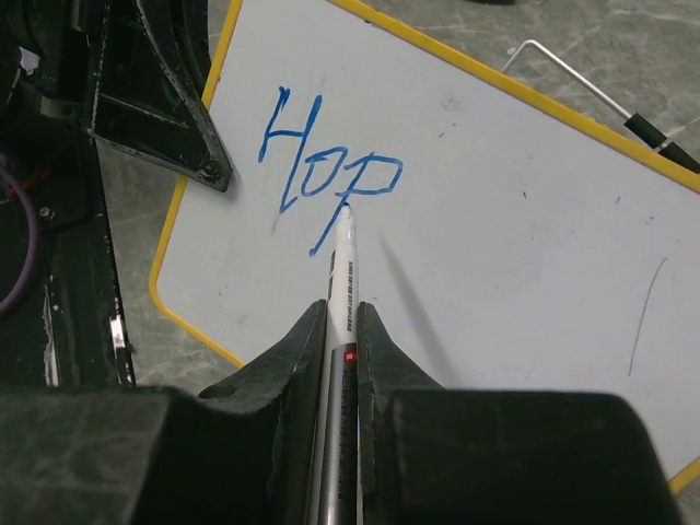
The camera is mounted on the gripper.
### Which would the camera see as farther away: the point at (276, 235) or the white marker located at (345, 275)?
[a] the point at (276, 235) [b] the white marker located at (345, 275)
a

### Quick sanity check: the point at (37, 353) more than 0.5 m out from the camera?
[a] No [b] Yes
a

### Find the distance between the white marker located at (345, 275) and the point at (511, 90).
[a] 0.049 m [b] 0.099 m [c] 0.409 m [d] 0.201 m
b

